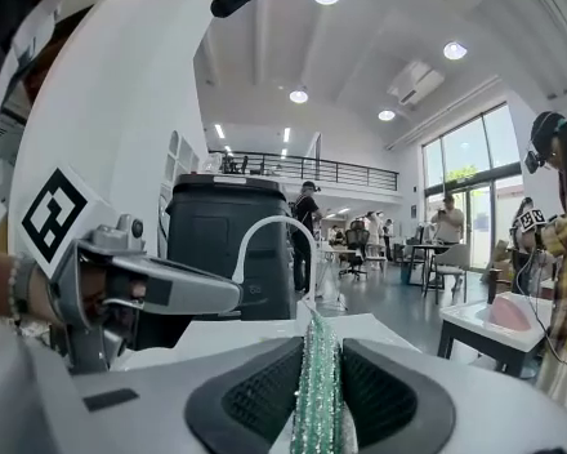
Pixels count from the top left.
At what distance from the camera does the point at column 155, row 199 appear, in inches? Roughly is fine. It's roughly 24in from the lens.
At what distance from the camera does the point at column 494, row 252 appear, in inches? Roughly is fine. It's roughly 94in from the lens.
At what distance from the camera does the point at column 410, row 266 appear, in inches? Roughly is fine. It's roughly 112in from the lens.
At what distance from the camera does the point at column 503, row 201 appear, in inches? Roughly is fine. It's roughly 99in from the lens.
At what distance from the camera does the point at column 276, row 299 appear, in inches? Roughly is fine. It's roughly 34in from the lens.
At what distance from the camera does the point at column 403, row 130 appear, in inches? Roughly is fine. It's roughly 196in from the lens.
